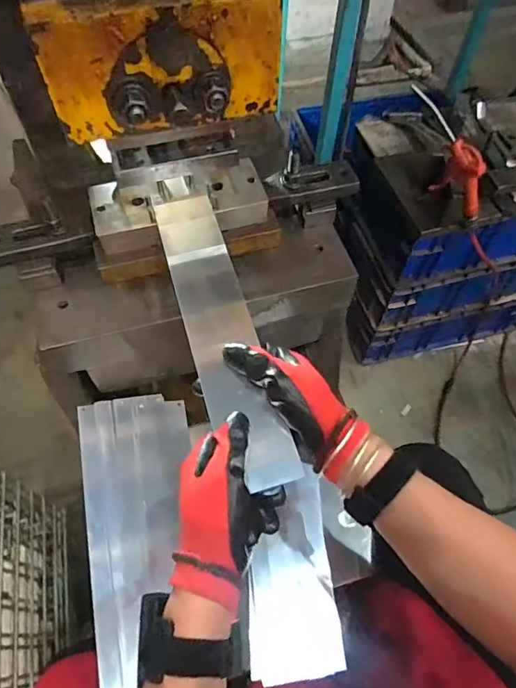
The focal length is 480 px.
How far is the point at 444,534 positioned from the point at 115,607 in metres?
0.35

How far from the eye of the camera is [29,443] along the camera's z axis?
1238 millimetres

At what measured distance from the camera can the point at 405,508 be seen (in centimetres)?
36.2

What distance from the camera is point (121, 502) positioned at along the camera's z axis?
55.5cm

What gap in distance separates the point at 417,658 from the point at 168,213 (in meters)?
0.48

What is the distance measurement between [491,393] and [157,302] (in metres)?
1.04

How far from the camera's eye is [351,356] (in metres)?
1.29

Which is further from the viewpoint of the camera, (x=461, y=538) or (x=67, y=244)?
(x=67, y=244)

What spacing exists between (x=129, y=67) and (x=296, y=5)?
1.56 metres

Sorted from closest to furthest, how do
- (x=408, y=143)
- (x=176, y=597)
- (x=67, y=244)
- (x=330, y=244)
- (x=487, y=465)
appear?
(x=176, y=597) < (x=67, y=244) < (x=330, y=244) < (x=408, y=143) < (x=487, y=465)

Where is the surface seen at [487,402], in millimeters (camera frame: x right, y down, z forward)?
(600, 152, 1258)

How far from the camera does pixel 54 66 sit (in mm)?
320

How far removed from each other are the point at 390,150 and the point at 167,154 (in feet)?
2.08

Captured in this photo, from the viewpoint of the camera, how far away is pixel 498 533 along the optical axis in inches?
13.52

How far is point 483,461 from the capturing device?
115.7 centimetres

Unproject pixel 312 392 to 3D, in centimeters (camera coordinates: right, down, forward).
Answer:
(4.5, 3.9, 39.2)

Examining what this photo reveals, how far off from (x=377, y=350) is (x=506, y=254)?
0.37 metres

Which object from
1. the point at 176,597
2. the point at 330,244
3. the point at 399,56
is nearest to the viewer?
the point at 176,597

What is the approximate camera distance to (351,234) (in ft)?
3.70

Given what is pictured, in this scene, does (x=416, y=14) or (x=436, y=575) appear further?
(x=416, y=14)

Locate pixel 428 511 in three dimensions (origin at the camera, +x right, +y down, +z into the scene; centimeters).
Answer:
(12.6, 12.4, 35.6)

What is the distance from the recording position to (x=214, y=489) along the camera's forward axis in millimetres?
356
